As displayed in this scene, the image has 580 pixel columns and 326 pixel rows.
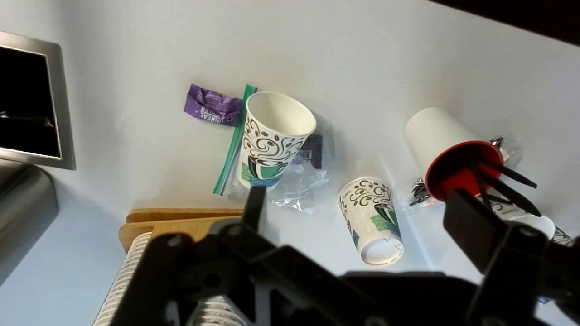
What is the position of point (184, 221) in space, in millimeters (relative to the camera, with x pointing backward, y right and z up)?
(-515, -166, -88)

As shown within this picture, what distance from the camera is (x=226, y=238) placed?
0.11m

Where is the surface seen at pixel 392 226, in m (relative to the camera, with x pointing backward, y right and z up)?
(-0.454, 0.137, -0.084)

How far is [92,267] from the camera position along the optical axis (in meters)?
0.63

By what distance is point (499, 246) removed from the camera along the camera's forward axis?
0.326ft

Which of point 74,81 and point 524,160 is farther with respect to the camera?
point 524,160

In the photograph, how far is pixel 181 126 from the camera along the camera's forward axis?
0.46 meters

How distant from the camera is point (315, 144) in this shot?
0.47 metres

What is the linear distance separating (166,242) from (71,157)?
47.7 cm

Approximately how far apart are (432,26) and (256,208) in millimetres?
364

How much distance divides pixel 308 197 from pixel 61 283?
1.745 ft

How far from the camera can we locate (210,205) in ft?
1.79

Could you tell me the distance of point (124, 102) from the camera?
17.28 inches

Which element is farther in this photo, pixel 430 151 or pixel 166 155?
pixel 166 155

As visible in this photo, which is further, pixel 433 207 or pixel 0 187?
pixel 433 207

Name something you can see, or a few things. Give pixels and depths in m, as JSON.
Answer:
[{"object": "purple wrapper", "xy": [213, 107], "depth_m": 0.431}]

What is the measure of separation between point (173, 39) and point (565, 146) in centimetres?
56.5

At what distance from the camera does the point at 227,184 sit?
52.2 centimetres
